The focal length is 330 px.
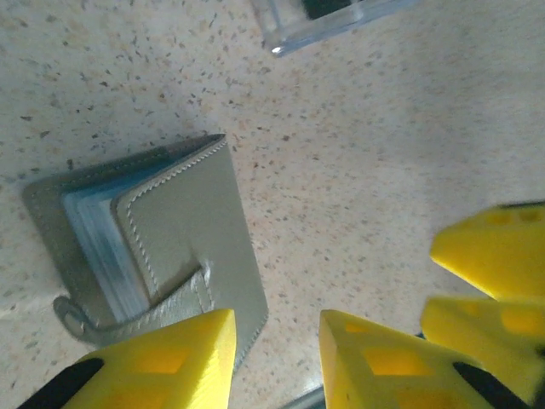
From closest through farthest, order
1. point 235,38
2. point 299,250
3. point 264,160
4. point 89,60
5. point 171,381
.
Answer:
point 171,381 < point 89,60 < point 235,38 < point 264,160 < point 299,250

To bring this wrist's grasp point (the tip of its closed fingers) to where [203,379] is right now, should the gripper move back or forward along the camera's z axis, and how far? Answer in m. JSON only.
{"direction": "back", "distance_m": 0.034}

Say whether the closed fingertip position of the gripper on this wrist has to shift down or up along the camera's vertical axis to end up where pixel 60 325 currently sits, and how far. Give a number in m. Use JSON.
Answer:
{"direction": "down", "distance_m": 0.021}

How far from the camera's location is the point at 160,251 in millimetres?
116

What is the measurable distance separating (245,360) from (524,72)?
32.6 centimetres

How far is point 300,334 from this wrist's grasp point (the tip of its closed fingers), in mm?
147

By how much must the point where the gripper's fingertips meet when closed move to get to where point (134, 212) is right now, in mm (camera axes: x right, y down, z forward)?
(-46, -31, 14)

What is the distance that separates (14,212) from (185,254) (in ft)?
0.234

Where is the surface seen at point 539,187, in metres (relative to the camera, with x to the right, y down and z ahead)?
(0.288, -0.018, 0.354)

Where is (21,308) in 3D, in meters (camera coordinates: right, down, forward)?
(-0.107, 0.044, 0.140)

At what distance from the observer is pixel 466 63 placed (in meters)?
0.243

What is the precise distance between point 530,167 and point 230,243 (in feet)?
1.108

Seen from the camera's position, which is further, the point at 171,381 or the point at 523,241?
the point at 523,241

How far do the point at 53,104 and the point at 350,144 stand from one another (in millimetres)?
156

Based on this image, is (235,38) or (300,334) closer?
(235,38)

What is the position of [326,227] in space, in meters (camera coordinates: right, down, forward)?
(0.035, 0.015, 0.215)

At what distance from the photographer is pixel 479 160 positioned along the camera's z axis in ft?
0.932

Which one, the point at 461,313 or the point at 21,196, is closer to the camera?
the point at 461,313

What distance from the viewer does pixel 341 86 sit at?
0.193m

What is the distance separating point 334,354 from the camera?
70 millimetres

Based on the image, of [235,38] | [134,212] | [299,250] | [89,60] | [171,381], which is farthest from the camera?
[299,250]

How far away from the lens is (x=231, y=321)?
8.3 cm

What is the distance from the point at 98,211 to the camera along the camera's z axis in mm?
125

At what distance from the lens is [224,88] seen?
16.0cm

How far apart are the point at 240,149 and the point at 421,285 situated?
212mm

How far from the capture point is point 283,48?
0.169 meters

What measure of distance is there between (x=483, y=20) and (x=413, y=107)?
0.090 metres
